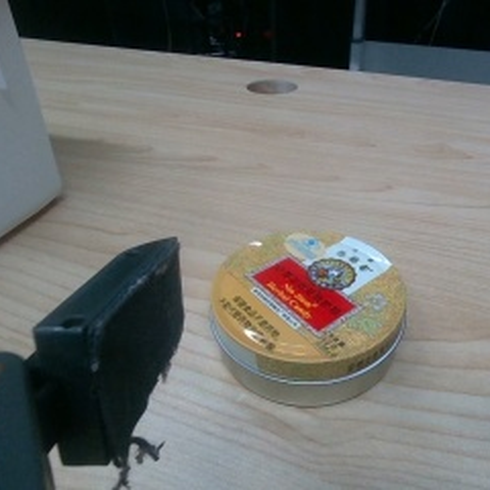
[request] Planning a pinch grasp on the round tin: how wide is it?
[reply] Approximately 0.06 metres.
